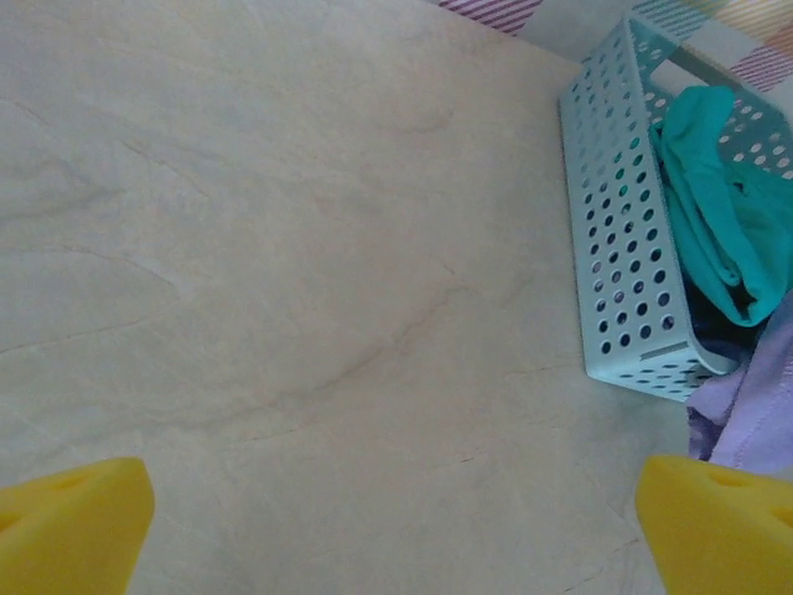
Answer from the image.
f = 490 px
[request] Which way should a virtual pan shift the view, right or left, so that the t-shirt seen at x=750, y=417 drifts toward the centre?
[reply] right
[request] If this photo were placed immediately to the right of another photo, would the basket seen at x=618, y=248 be closer to the join than to this photo's outer edge?
[reply] no
[request] For someone behind the camera facing the same way, is the basket seen at x=618, y=248 on their right-hand side?
[reply] yes
